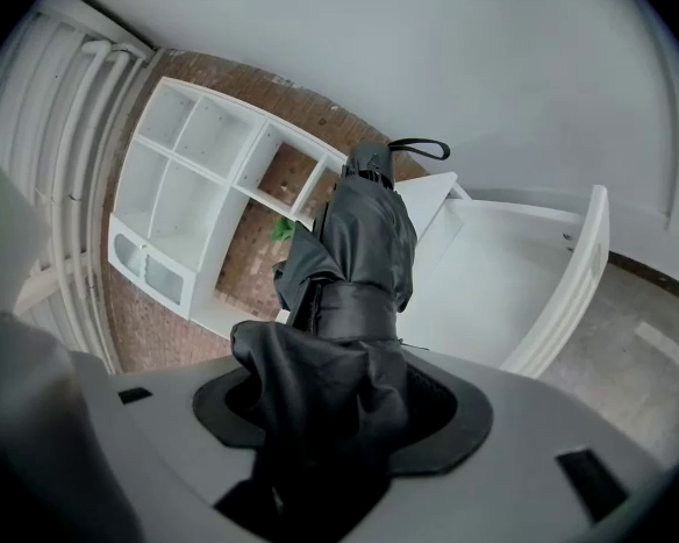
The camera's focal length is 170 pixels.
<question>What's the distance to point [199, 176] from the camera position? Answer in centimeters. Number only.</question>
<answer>71.6</answer>
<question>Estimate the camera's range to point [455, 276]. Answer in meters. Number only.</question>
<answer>0.330</answer>
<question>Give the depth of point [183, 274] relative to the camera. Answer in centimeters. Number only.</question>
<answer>65.0</answer>
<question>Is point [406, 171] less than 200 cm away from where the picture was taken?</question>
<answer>Yes.</answer>
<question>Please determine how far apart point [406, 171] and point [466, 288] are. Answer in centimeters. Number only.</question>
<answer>86.0</answer>
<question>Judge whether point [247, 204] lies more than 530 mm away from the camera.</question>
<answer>Yes.</answer>
